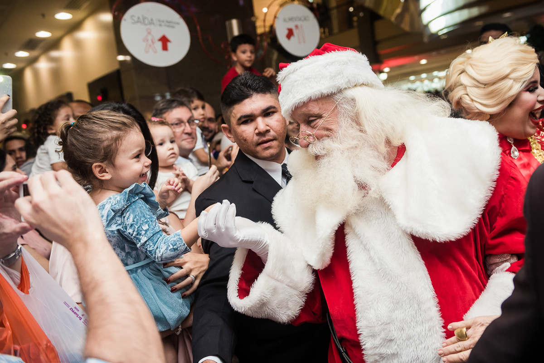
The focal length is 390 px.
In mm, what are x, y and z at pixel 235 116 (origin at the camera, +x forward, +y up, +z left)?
(2340, 391, 218)

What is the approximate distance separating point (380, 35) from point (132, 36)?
356 inches

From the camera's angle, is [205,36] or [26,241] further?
[205,36]

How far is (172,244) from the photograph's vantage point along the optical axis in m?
1.55

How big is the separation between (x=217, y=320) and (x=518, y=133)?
1.65 m

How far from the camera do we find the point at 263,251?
1549 mm

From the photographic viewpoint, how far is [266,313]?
1.58m

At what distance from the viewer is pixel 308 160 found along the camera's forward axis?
1.74 m

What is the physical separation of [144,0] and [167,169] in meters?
3.31

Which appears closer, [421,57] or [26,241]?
[26,241]

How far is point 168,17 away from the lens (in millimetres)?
4320

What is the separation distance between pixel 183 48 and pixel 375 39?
852 cm

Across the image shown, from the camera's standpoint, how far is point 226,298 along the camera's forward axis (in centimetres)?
177

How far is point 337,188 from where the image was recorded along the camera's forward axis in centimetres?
148

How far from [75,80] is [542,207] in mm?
7288

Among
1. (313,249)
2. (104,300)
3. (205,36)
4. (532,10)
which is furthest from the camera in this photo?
(532,10)

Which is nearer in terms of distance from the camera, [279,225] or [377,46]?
[279,225]

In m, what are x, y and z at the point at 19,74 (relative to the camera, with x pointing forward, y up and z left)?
(6.12, 1.68, 3.96)

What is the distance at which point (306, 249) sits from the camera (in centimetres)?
157

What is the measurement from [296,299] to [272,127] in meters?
1.07

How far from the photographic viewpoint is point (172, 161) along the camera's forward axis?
2883mm

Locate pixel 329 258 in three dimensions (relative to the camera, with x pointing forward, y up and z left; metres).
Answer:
(1.52, -0.30, -0.22)

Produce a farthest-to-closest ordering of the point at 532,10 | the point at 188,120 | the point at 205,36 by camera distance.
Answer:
the point at 532,10
the point at 205,36
the point at 188,120
